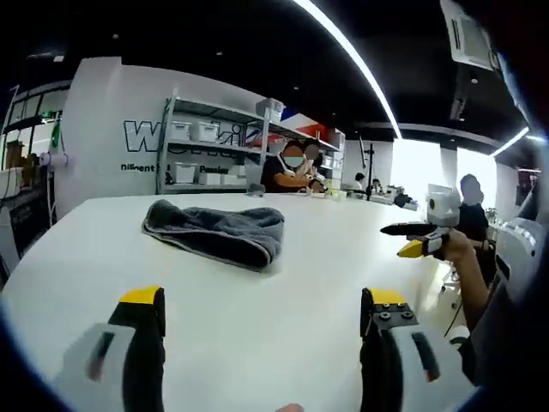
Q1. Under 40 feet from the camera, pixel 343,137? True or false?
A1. true

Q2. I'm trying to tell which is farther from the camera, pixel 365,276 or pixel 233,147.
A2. pixel 233,147

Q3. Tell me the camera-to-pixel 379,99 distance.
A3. 8.8 feet

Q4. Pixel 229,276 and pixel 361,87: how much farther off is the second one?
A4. 8.6 feet

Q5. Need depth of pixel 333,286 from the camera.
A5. 0.9 feet

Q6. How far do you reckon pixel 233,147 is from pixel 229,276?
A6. 8.3 feet

